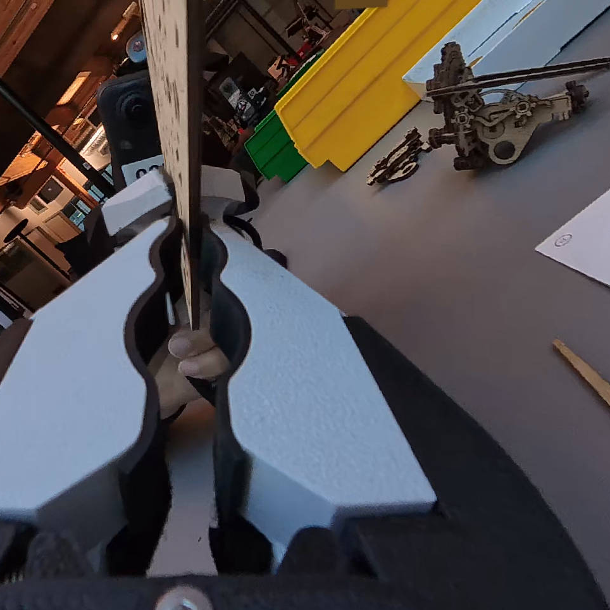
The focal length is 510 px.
The distance of the yellow bin @ column 394, row 63 from the point at column 491, row 263 is about 367 mm.
The distance of the gray table @ column 506, row 346 from the half-built wooden model @ column 499, row 116 is about 153 mm.
The distance of the point at column 95, row 462 from the point at column 465, row 345 is about 184 mm.
The distance of the point at column 172, row 541 from the point at column 398, row 259 is about 209 mm.
